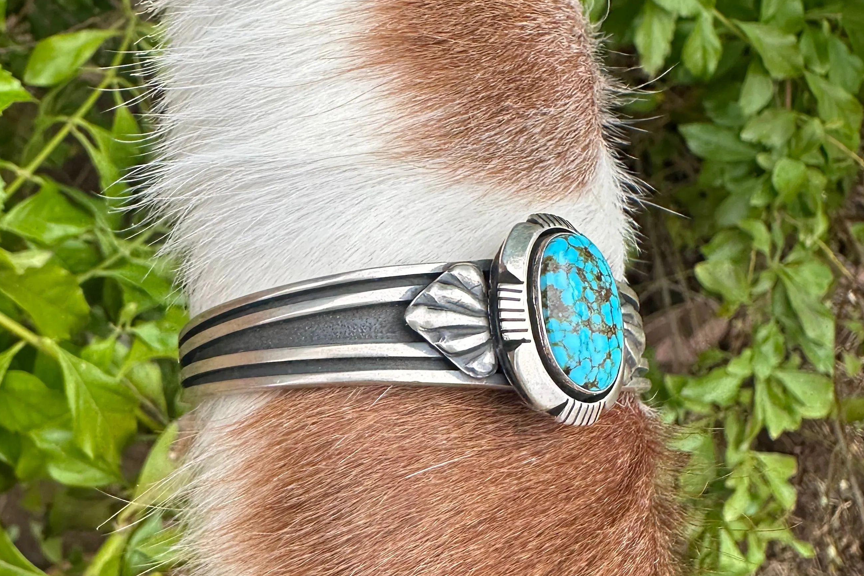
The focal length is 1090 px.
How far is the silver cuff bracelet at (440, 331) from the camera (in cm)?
12.9
